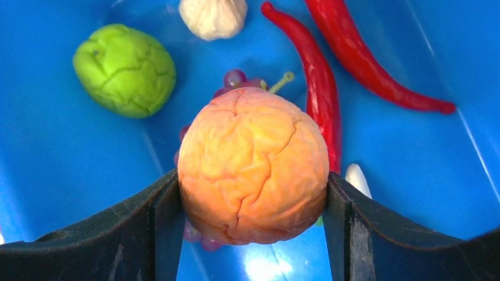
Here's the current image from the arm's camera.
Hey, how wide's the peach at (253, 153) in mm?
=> 58
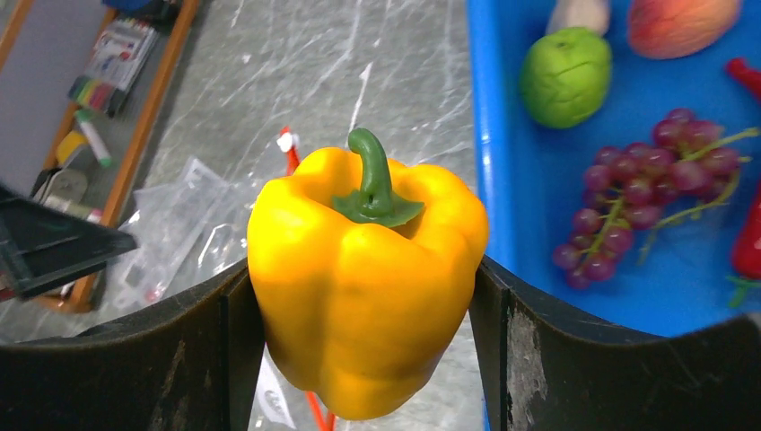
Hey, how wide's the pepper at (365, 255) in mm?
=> 66
